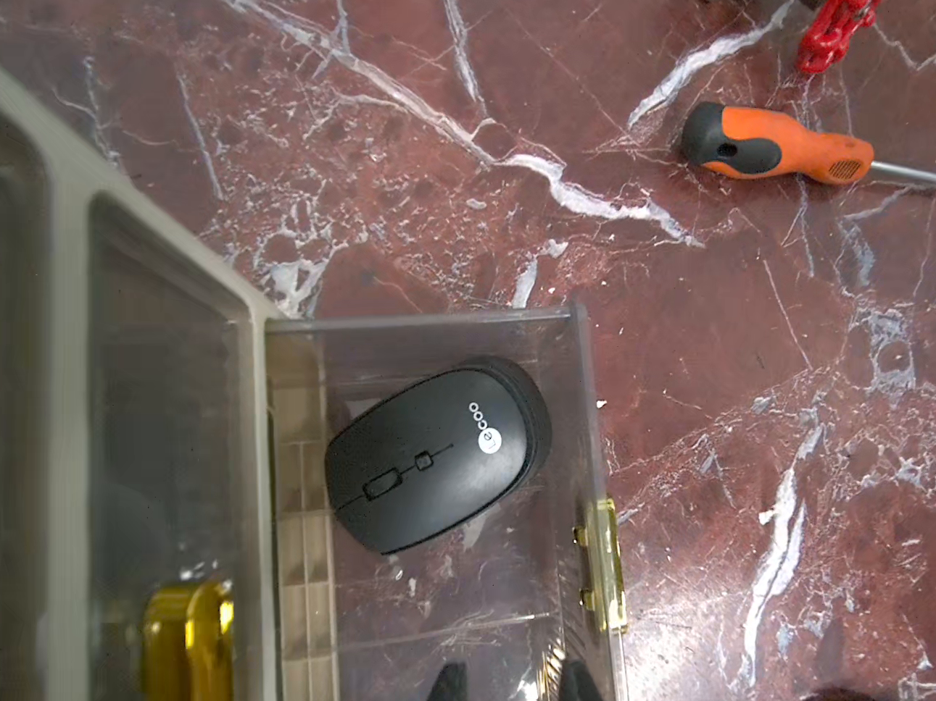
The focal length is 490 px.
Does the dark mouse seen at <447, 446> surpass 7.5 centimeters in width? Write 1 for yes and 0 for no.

0

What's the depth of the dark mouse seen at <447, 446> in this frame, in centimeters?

roughly 19.5 centimeters

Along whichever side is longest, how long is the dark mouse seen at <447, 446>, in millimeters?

roughly 97 millimeters

